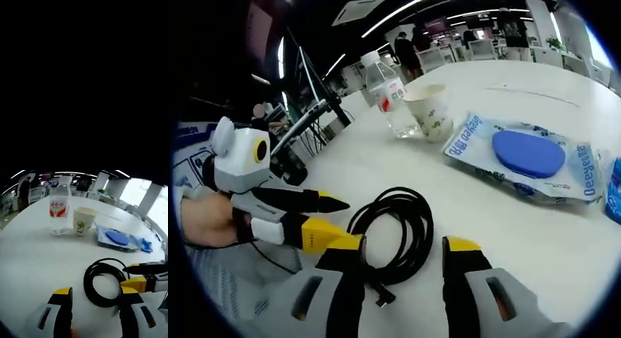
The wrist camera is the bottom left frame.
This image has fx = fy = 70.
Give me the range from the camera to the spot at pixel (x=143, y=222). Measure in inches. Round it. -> About 38 inches
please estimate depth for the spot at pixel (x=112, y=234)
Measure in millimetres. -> About 270 millimetres
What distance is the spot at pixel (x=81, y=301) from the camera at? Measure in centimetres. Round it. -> About 12 centimetres
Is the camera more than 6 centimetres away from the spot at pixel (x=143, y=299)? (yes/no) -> Yes
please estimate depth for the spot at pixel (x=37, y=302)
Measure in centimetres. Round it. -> About 10 centimetres
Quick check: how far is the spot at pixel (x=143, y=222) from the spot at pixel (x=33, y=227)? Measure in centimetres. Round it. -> About 156 centimetres
